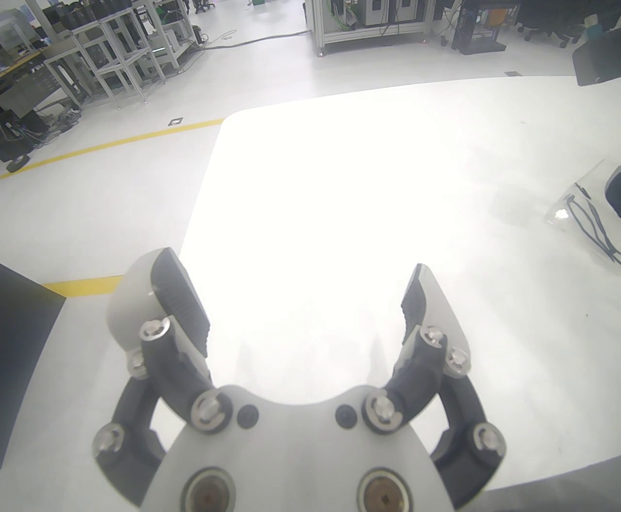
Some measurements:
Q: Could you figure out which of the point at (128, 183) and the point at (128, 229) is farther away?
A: the point at (128, 183)
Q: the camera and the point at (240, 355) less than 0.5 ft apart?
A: no
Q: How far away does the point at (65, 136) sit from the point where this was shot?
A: approx. 7.8 ft
